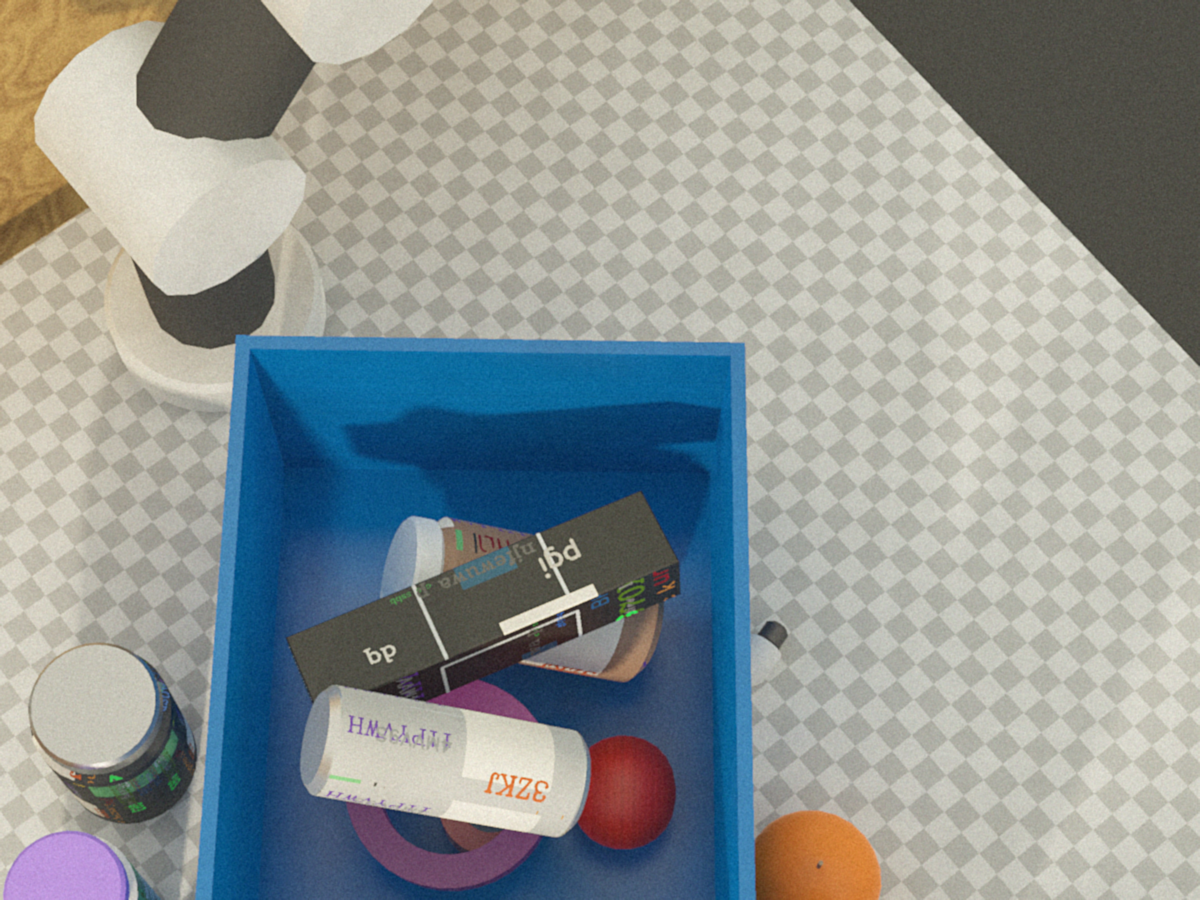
From where the picture was taken, the can at [444, 761] is about 1.09m away.
The box at [496, 608] and the spot at [1160, 402] sit about 0.45m from each other.
Checking the spot at [683, 17] against the box at [496, 608], the one with less depth is the box at [496, 608].
Along the camera's viewing axis, the spot at [1160, 402] is 1.35m out.
Seen from the camera, the jar at [112, 732] lies at a depth of 1.14m.
The scene depth at the spot at [344, 873] is 1.23m.
Weighing the plug at [766, 650] against the spot at [1133, 5] for camera distance, the nearer is the plug at [766, 650].
Looking through the camera, the spot at [931, 250] is about 1.38m away.
